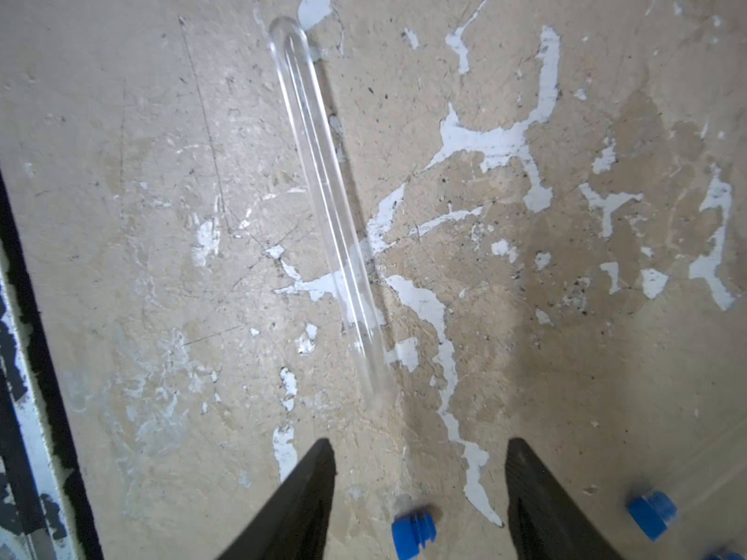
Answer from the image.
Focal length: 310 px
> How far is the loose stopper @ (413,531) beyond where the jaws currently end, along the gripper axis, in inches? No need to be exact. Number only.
1
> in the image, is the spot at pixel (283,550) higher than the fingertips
no
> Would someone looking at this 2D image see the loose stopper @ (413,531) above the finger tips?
no
